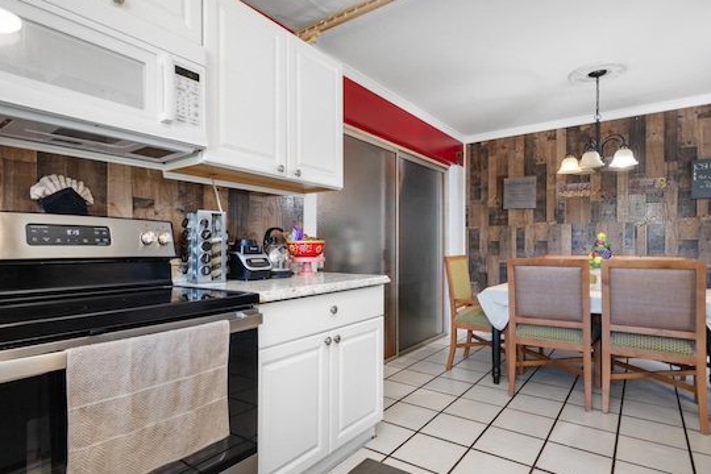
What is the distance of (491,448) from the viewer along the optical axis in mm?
1980

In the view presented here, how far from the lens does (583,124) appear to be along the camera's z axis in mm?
4179

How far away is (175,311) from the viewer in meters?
1.15

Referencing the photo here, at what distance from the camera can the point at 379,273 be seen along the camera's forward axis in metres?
3.44

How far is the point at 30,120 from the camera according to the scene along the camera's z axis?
1.22m

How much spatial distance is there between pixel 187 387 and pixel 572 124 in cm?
453

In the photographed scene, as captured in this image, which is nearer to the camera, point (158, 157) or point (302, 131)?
point (158, 157)

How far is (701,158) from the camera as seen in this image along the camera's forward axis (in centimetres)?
360

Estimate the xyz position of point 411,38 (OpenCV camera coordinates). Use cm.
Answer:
(38, -134, 269)

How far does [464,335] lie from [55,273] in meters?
4.09

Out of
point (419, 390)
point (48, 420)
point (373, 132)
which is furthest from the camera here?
point (373, 132)

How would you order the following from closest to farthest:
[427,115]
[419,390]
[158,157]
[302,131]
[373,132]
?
1. [158,157]
2. [302,131]
3. [419,390]
4. [373,132]
5. [427,115]

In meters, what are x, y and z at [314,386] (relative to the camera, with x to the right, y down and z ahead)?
(-0.17, 0.64, 1.68)

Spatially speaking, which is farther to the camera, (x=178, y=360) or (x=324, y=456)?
(x=324, y=456)

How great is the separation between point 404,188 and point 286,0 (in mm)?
1994

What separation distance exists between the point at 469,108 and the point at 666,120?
6.21ft

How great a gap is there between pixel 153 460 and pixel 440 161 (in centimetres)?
391

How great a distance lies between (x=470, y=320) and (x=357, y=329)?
1.51 meters

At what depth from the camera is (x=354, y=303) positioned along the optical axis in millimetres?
1907

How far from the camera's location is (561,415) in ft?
7.71

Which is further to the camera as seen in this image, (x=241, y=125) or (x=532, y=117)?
(x=532, y=117)

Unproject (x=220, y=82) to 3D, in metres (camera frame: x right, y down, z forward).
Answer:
(-0.56, -0.64, 1.66)

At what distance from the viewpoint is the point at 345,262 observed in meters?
3.07
